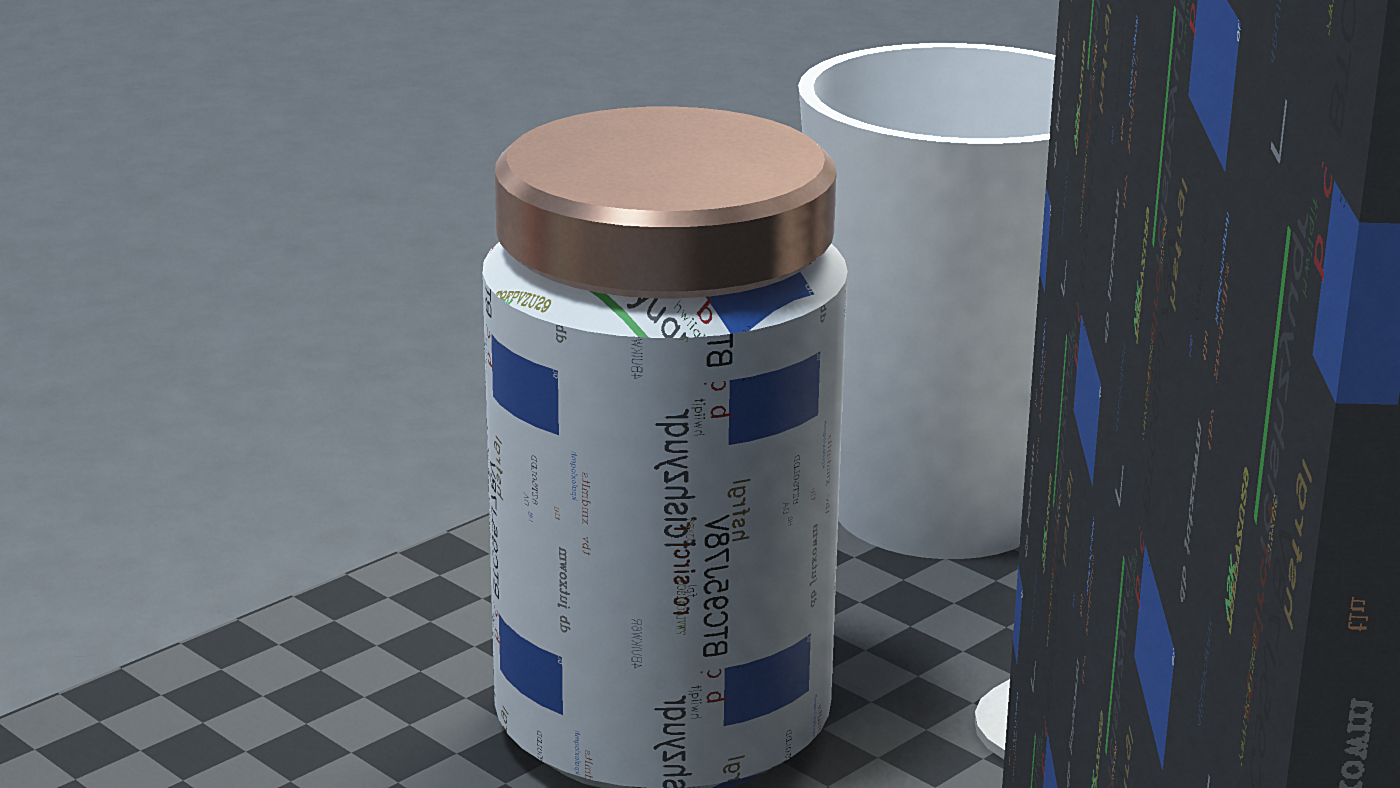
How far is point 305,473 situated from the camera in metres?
2.678

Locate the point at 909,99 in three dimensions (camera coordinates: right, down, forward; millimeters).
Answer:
(45, -64, 534)

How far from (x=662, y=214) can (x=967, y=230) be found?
0.108 m

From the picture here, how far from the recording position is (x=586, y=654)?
16.69 inches

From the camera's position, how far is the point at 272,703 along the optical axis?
467 millimetres

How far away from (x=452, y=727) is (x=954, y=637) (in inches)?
4.05

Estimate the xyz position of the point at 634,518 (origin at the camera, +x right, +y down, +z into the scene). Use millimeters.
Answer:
(-11, 21, 410)

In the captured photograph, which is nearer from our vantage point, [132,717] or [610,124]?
[610,124]

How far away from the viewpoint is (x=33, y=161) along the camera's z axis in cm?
359.3

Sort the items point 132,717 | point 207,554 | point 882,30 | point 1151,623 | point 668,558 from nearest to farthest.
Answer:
point 1151,623 < point 668,558 < point 132,717 < point 207,554 < point 882,30

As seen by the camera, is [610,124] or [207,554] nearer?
[610,124]

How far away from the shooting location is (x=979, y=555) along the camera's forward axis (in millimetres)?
523

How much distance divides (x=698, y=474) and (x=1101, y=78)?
4.34 inches

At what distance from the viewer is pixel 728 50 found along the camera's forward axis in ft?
13.579

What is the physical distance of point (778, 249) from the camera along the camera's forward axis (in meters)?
0.400

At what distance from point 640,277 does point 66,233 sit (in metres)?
3.060

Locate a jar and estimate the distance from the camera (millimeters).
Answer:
(664, 444), 404 millimeters

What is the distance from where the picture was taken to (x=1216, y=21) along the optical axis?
24.4cm
